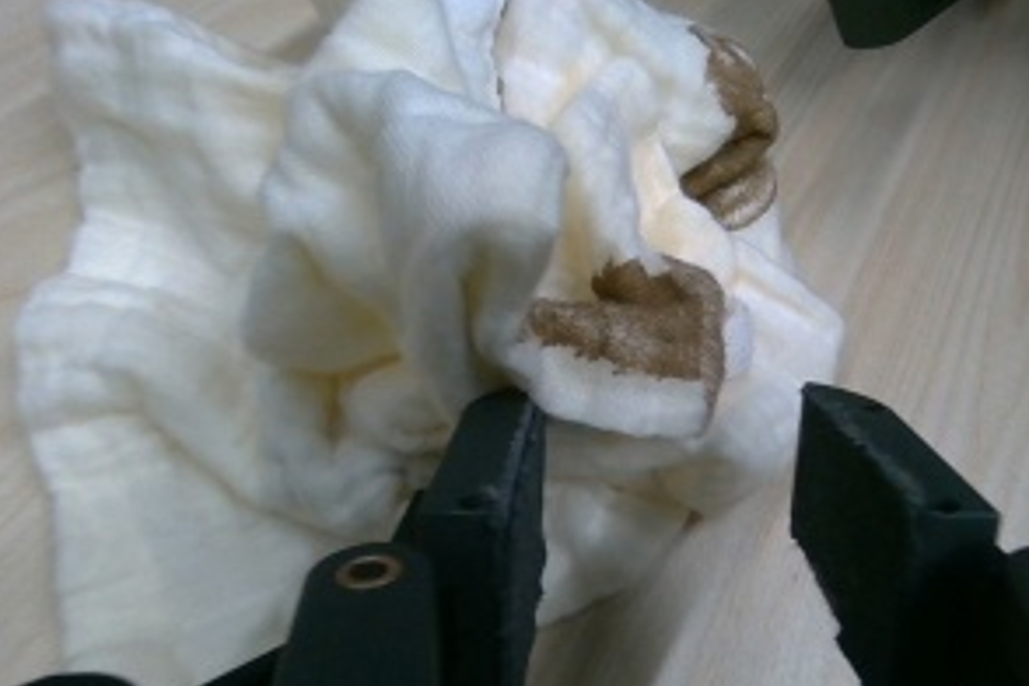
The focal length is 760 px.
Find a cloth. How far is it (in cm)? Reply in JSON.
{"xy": [439, 215], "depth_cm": 8.1}
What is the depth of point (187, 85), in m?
0.140
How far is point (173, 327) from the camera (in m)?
0.139
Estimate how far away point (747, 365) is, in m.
0.121
